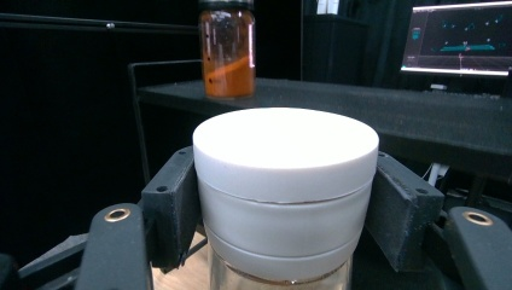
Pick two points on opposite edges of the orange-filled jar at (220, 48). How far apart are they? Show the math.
Actual size ≈ 4.6 cm
Opposite edges: (202, 48), (254, 48)
Size in pixels = 254 − 202 = 52 px
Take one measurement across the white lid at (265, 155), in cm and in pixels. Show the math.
Actual size ≈ 4.9 cm
Opposite edges: (195, 155), (376, 155)
Size in pixels = 376 − 195 = 181 px
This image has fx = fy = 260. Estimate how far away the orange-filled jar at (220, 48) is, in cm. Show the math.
Depth = focal length × actual size ÷ size in pixels = 260 × 4.6 ÷ 52 = 23.0 cm
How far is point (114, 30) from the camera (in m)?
0.933
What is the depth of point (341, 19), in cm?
143.6
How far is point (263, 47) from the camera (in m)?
1.318
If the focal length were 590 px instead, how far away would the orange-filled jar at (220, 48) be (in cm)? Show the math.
Depth = focal length × actual size ÷ size in pixels = 590 × 4.6 ÷ 52 = 52.2 cm
